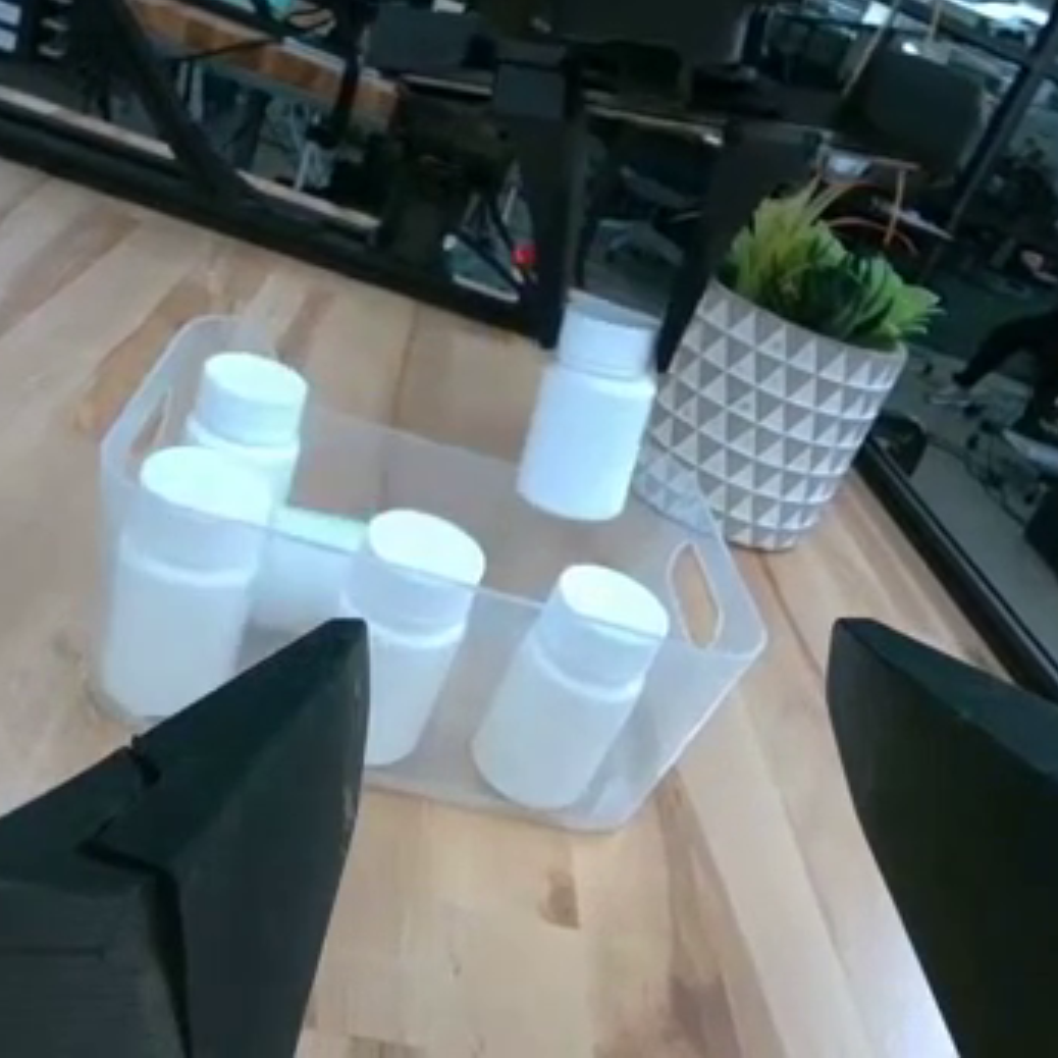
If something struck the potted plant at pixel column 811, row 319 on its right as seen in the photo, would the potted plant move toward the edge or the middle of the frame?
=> The middle
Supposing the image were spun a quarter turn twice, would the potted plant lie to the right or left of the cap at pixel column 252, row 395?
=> Left
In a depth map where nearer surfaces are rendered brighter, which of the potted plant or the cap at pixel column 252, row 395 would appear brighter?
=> The cap
